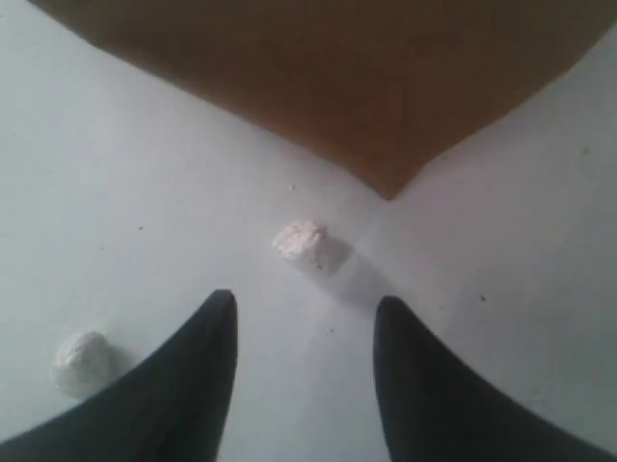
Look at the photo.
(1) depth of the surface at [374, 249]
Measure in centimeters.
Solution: About 17.1 cm.
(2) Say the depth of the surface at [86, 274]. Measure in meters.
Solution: About 0.167 m.
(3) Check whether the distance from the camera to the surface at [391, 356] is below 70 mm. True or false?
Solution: False.
